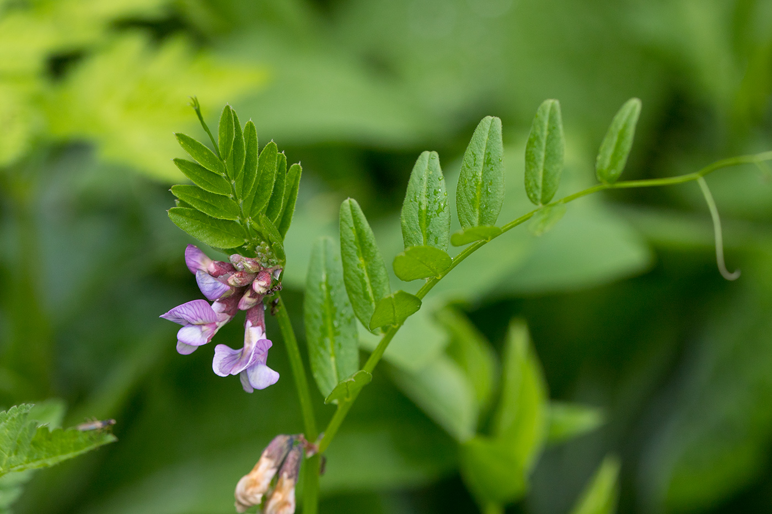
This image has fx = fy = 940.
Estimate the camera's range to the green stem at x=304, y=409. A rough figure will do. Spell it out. Twelve centimetres
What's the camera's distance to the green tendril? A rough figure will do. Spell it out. Fourteen centimetres
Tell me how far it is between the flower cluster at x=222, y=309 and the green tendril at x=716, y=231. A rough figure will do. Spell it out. Seven centimetres
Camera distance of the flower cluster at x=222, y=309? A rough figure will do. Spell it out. Twelve centimetres
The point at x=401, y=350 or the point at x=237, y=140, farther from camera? The point at x=401, y=350
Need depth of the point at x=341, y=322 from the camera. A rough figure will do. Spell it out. Fourteen centimetres
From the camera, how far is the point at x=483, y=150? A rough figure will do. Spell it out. Thirteen centimetres
